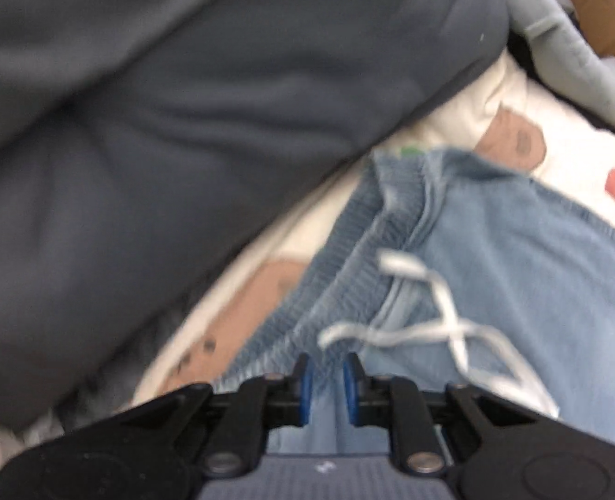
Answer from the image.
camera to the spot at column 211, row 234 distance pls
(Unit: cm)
Depth: 26.0 cm.
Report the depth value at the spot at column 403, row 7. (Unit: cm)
The spot at column 403, row 7 sits about 22.7 cm away.
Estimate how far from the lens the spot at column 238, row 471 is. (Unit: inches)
About 2.3 in.
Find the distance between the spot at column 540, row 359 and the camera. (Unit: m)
0.244 m from the camera.
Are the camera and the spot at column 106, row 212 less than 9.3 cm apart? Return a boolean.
False
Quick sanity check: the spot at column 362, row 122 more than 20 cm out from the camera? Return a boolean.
True
